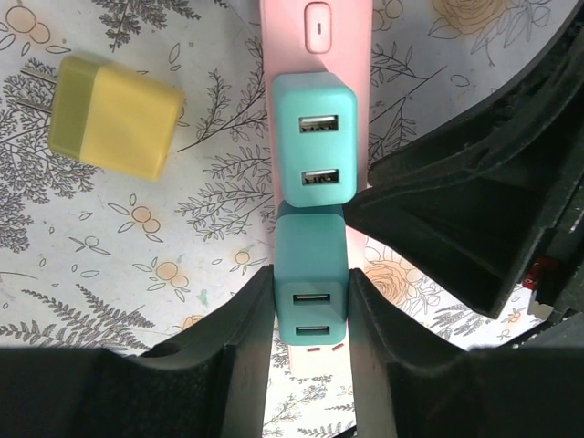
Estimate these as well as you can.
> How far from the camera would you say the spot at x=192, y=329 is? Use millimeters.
About 88 mm.
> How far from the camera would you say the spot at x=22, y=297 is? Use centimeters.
About 22.7 cm.
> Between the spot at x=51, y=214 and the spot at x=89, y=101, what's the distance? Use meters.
About 0.078 m.
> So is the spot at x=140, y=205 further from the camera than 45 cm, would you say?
No.
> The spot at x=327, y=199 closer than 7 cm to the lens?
No.
